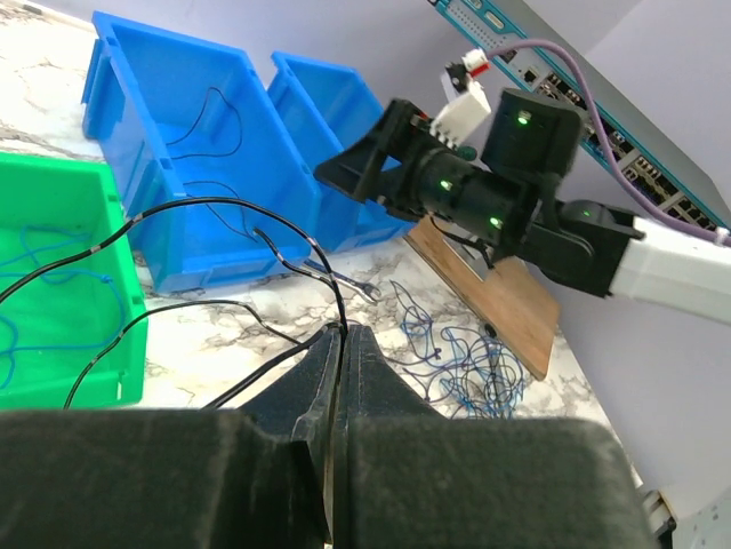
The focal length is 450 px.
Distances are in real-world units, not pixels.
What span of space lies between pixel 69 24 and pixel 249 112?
0.25 metres

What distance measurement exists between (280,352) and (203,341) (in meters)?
0.08

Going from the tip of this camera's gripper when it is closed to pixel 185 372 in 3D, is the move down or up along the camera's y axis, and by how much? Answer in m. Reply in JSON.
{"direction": "down", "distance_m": 0.060}

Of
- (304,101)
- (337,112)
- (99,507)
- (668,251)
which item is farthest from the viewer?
(337,112)

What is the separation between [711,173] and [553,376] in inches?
16.10

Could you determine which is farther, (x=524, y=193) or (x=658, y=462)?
(x=658, y=462)

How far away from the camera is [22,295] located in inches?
13.18

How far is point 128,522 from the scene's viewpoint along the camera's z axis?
0.03 metres

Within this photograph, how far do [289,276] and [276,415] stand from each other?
17.49 inches

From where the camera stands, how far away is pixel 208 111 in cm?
51.2

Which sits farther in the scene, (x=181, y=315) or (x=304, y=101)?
(x=304, y=101)

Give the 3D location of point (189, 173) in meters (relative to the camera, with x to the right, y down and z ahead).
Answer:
(-0.200, -0.119, 0.496)

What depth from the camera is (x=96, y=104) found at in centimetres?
41.6

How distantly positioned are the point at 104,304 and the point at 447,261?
1.602ft

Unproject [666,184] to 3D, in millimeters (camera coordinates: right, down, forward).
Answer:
(328, -105, 487)

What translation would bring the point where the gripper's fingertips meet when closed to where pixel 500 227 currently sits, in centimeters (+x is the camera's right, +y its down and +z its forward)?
(11.4, -6.2, 21.5)

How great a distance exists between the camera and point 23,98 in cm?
42.6

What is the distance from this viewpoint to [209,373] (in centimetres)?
39.5

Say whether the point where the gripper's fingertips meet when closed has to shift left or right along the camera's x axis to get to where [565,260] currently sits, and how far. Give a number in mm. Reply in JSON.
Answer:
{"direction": "right", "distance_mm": 159}

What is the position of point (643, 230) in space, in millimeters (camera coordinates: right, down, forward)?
(206, -37, 333)

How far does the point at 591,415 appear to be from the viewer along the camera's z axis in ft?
2.46

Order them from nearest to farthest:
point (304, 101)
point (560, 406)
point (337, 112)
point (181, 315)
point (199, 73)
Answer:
point (181, 315)
point (199, 73)
point (304, 101)
point (337, 112)
point (560, 406)

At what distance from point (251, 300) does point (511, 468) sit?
452mm

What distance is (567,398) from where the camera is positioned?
734 millimetres

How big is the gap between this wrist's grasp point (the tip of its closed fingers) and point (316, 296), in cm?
37.5

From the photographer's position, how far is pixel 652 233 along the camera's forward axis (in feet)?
1.08

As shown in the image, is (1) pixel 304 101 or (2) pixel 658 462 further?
(2) pixel 658 462
